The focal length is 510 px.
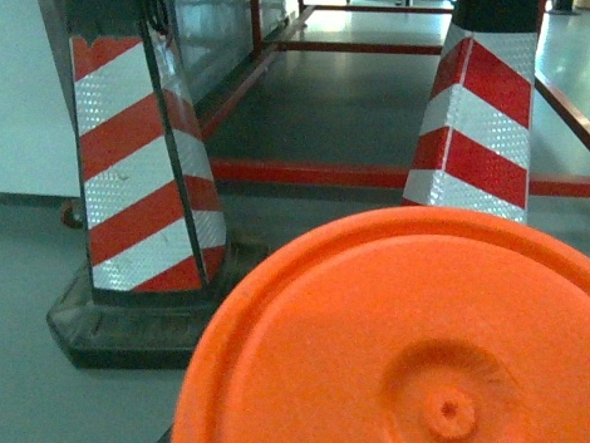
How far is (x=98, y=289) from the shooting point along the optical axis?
2.859ft

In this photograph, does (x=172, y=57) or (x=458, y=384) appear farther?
(x=172, y=57)

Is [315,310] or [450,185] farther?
[450,185]

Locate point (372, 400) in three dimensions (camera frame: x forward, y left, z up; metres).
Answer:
(0.078, -0.012, -0.028)

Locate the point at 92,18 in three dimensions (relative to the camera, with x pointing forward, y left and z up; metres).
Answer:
(0.701, 0.269, 0.272)

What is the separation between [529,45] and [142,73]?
0.549 m

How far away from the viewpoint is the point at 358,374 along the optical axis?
8.0cm

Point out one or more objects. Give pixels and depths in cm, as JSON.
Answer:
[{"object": "capacitor", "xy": [451, 384], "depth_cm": 7.7}]

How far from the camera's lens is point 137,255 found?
84.2 cm

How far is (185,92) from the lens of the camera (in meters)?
0.830

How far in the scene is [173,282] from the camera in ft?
2.831

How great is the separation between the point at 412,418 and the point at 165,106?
2.404 feet

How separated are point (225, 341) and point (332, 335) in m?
0.017

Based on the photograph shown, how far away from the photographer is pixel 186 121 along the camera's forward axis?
0.823 m

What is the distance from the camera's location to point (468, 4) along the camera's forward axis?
27.35 inches

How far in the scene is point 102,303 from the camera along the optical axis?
2.901 ft

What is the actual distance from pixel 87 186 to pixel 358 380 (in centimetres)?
78.6

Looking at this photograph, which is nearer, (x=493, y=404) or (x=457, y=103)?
(x=493, y=404)
